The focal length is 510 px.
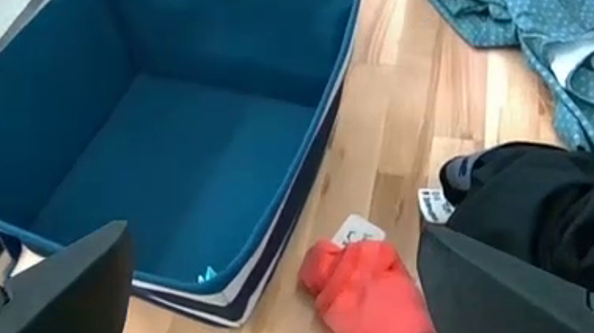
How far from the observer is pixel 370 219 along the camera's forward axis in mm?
448

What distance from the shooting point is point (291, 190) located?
0.347 meters

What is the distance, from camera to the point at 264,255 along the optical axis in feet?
1.147

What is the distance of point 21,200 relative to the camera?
446 mm

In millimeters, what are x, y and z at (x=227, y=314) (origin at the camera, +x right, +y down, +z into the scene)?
(-50, 105, 355)

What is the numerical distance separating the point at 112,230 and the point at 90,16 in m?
0.467

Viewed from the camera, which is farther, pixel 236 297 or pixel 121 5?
pixel 121 5

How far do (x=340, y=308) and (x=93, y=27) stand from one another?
368mm

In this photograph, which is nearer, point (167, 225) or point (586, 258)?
point (586, 258)

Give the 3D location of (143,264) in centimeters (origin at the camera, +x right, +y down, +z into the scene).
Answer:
(-13.4, 8.6, 43.2)

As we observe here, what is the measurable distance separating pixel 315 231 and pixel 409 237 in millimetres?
77

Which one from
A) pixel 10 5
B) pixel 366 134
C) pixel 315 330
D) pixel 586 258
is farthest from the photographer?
pixel 10 5

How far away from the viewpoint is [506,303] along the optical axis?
0.268 feet

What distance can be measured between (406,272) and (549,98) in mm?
254

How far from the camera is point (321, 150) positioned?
434 mm

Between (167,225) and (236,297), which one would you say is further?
(167,225)

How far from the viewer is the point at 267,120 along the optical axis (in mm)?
527

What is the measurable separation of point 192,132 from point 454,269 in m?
0.454

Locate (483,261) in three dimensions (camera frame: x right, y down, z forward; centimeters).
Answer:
(3.1, 1.6, 8.9)

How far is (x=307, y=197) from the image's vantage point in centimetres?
45.7

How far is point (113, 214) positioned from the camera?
18.38 inches

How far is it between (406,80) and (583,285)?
0.287 metres

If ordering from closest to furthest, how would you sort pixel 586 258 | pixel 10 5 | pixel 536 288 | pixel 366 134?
pixel 536 288
pixel 586 258
pixel 366 134
pixel 10 5
